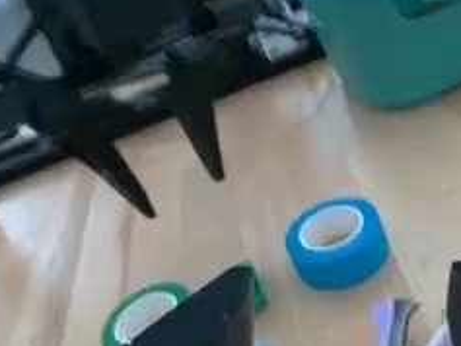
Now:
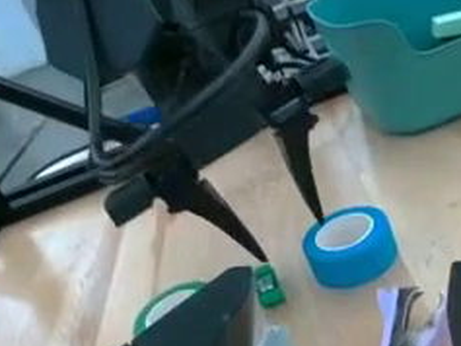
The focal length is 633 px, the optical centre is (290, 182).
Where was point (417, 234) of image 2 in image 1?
[411, 229]
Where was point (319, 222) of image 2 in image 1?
[303, 215]
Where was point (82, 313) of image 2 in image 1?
[46, 312]
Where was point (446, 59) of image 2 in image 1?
[437, 27]
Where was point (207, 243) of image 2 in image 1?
[179, 233]
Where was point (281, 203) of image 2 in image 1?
[258, 187]
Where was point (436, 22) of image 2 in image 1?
out of view
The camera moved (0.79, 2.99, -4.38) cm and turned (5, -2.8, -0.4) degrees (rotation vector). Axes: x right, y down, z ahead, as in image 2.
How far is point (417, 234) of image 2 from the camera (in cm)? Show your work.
Match in image 1: (411, 229)
Lens distortion: small
Corrected for the turn = (411, 229) rotated by (-5, 2.8, 0.4) degrees = (444, 287)
Shift in y = 287 - 234 = 53 px
Pixels from centre = 287 - 182 = 105 px
Depth = (focal length * move down - pixels from centre * move ahead) / shift = (633 * 2.99 - 105 * (-4.38)) / 53 = (1892.67 - (-459.9)) / 53 = 2352.57 / 53 = 44.4 cm
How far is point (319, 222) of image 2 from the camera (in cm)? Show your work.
Match in image 1: (303, 215)
Lens distortion: small
Corrected for the turn = (303, 215) rotated by (-5, 2.8, 0.4) degrees = (334, 271)
Shift in y = 271 - 222 = 49 px
Pixels from centre = 271 - 182 = 89 px
Depth = (focal length * move down - pixels from centre * move ahead) / shift = (633 * 2.99 - 89 * (-4.38)) / 49 = (1892.67 - (-389.82)) / 49 = 2282.49 / 49 = 46.6 cm
